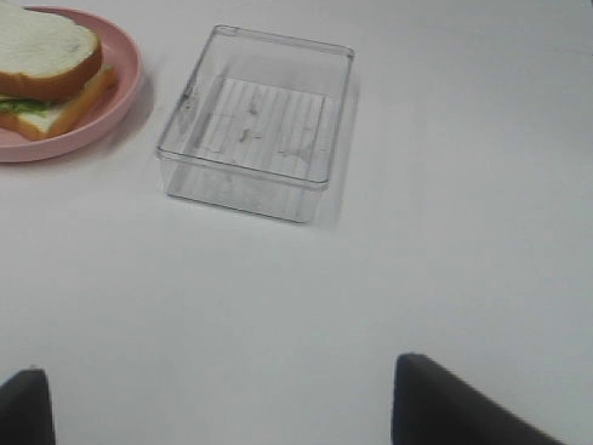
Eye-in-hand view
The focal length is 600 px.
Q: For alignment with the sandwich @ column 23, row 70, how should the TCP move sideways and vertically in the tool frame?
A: Left by 14.3 cm, then up by 3.0 cm.
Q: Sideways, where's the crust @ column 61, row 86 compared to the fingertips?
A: Left by 11.5 cm.
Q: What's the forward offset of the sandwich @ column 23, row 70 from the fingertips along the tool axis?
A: 40.5 cm.
